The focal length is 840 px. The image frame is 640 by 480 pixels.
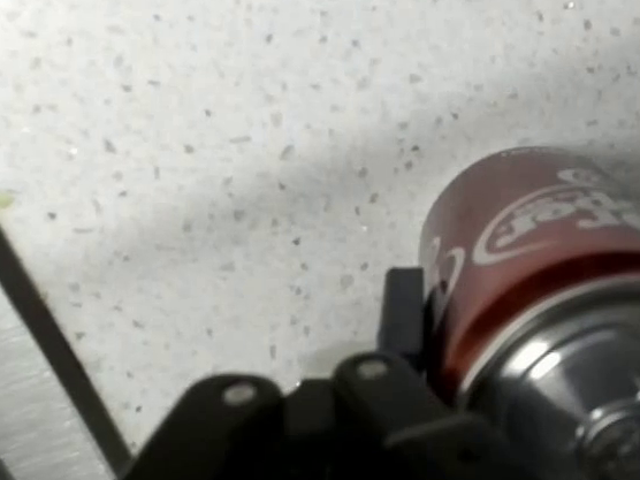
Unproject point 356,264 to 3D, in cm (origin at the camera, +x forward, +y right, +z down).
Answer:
(21.4, 1.0, 0.6)

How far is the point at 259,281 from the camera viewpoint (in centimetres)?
21.7

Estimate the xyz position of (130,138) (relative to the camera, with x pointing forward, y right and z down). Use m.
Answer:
(0.209, -0.045, -0.024)

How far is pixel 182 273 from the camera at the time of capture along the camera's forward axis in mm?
218

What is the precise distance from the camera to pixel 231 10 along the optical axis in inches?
7.87

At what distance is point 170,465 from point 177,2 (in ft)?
0.41

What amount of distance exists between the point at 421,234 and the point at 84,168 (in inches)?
3.28

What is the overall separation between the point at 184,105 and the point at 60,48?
3.1cm

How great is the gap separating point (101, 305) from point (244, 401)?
114mm

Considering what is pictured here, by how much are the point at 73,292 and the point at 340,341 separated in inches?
2.68

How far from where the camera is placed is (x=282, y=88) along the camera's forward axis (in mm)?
204

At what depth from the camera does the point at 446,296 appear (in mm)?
149

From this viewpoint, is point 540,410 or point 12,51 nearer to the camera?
point 540,410

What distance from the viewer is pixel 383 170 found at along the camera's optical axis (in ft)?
0.68

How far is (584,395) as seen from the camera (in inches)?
4.81

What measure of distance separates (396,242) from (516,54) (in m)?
0.06

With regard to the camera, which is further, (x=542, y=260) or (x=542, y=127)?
(x=542, y=127)

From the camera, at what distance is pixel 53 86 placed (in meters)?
0.21

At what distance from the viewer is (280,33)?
200 millimetres

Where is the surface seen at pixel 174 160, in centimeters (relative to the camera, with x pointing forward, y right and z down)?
(21.0, -3.5, -1.9)

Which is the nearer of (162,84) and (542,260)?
(542,260)
